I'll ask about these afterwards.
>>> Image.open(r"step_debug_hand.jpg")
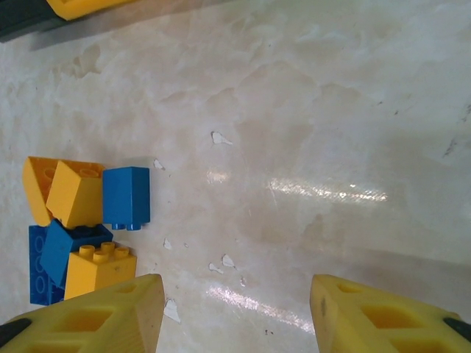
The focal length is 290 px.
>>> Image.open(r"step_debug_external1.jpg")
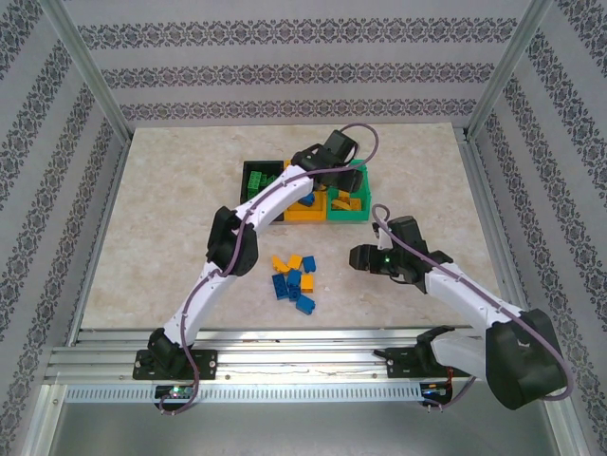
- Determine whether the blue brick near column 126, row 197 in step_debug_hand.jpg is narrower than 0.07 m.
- Yep
